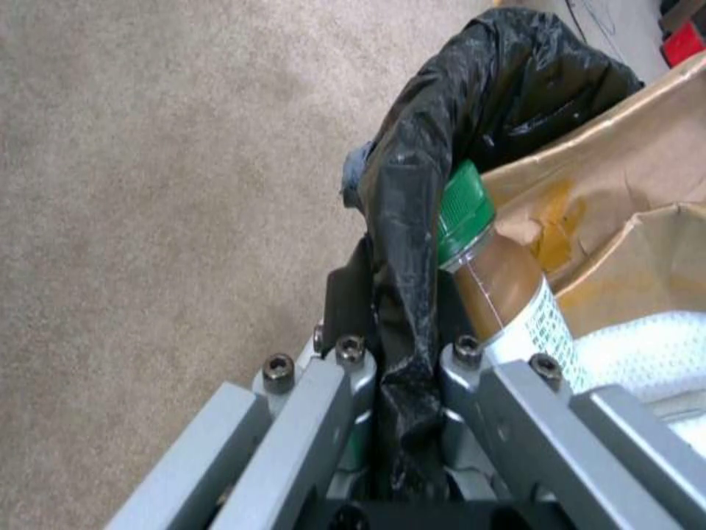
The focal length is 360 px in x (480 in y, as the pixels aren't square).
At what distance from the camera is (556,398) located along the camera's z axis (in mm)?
73

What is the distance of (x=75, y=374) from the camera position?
0.332 metres

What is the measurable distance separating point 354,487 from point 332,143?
52.4 centimetres

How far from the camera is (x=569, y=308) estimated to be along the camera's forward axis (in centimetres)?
15.4

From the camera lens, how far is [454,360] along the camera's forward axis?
89 mm

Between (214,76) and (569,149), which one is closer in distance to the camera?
(569,149)

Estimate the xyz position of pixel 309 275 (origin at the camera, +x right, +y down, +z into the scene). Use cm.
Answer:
(-5.7, 1.3, 48.5)

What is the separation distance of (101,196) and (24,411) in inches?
6.76

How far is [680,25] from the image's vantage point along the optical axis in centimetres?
221.9

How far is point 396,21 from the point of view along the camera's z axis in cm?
79.9

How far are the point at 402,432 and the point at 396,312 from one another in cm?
2.3

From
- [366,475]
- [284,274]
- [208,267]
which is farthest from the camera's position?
[284,274]

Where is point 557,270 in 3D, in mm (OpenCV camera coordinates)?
(91, 3, 158)

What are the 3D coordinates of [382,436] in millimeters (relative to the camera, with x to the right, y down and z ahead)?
(8, 32, 89)

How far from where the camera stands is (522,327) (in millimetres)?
118

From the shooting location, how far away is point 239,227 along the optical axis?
458mm

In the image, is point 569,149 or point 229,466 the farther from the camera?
point 569,149

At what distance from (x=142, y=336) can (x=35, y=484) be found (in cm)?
11.8

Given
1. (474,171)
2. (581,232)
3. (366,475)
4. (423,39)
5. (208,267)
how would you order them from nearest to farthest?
(366,475)
(474,171)
(581,232)
(208,267)
(423,39)

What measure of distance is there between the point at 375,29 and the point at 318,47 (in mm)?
173

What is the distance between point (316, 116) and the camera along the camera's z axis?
0.585 m

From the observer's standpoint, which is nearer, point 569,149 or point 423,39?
point 569,149

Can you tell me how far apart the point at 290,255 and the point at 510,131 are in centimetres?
37.2
